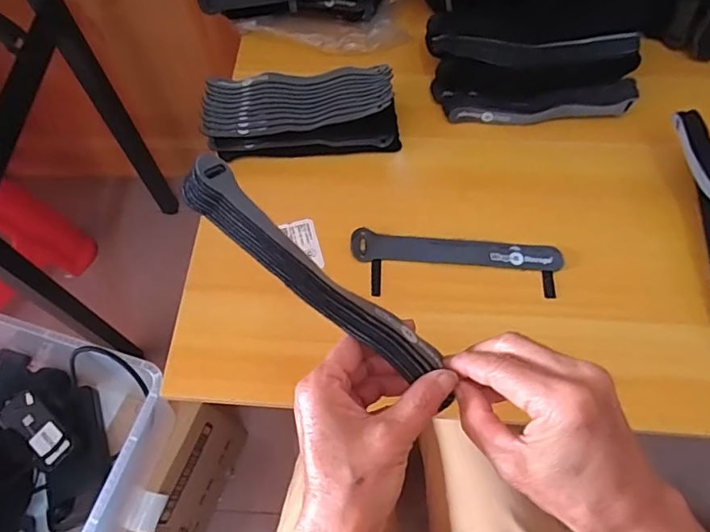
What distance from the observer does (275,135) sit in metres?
0.53

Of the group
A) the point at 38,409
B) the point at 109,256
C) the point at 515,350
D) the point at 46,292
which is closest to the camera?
the point at 515,350

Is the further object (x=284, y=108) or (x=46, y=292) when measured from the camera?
(x=46, y=292)

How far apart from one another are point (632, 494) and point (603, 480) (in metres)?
0.02

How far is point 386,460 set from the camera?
0.820 ft

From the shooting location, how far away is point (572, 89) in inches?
21.48

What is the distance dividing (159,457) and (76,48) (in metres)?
0.59

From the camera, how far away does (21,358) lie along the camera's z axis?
2.048 ft

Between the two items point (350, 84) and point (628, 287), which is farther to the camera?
point (350, 84)

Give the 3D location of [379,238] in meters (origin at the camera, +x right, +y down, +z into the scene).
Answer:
(0.024, -0.027, 0.498)

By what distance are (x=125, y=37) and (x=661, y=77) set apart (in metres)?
0.80

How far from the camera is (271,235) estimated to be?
0.924 ft

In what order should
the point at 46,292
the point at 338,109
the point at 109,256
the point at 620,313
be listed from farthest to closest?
1. the point at 109,256
2. the point at 46,292
3. the point at 338,109
4. the point at 620,313

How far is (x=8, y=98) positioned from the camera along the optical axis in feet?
1.96

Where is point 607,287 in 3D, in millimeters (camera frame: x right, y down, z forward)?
(236, 20, 481)

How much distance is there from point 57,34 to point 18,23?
0.05 m

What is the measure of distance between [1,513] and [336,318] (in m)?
0.48

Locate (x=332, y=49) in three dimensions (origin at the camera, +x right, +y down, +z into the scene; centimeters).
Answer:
(-2.9, -26.1, 60.5)

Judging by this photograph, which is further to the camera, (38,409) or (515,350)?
(38,409)

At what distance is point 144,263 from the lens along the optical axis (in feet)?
3.76

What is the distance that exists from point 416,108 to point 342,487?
0.45 metres

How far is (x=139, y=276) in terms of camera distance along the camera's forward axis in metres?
1.14

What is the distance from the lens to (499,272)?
1.579ft
